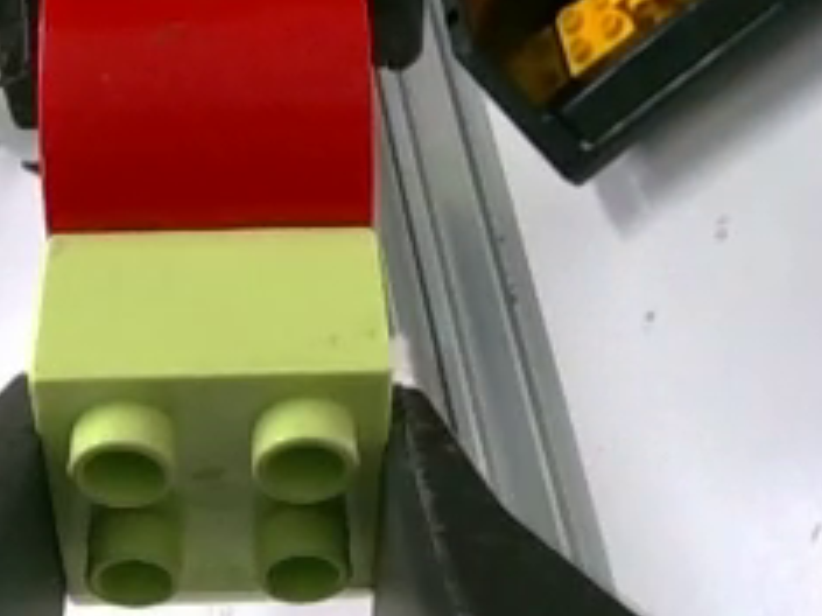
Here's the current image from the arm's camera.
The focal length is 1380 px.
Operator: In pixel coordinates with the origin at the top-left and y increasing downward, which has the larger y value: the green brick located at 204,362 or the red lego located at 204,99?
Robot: the green brick
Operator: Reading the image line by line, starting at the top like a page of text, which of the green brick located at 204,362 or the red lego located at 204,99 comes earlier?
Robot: the red lego
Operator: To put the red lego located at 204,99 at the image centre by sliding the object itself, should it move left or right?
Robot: right
